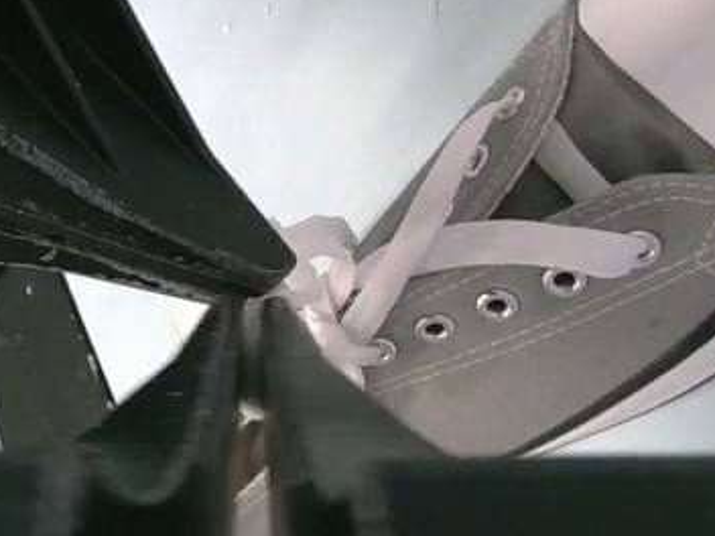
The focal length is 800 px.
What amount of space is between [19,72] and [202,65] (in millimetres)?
223

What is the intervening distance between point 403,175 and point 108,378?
8.48 inches

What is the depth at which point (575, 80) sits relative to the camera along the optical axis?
0.187 m

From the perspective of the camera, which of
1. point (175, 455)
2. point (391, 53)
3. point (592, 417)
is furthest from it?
point (391, 53)

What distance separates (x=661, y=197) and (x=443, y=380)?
0.231ft

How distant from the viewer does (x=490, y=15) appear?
0.834 feet

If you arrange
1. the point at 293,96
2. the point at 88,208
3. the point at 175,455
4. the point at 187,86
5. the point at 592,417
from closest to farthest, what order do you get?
the point at 175,455 < the point at 88,208 < the point at 592,417 < the point at 293,96 < the point at 187,86

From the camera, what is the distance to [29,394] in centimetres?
46.0

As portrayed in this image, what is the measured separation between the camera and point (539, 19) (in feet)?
0.798

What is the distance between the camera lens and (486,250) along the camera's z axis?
18.4 cm

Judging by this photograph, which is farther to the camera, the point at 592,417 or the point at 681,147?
the point at 592,417

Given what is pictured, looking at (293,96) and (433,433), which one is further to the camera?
(293,96)

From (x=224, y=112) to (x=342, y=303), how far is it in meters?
0.173

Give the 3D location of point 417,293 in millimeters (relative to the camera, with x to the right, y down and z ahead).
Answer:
(14, 6, 194)

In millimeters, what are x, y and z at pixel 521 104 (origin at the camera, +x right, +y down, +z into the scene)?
(38, -38, 190)

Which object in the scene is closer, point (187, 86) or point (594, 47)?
point (594, 47)

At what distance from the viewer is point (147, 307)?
38.4 centimetres

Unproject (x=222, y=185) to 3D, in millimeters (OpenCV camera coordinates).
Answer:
(-27, -16, 156)

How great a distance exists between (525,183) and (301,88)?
0.143 metres

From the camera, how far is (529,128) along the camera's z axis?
0.612 feet

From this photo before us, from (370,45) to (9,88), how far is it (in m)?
0.175

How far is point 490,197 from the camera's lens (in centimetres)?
18.9

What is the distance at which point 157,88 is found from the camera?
0.154 meters
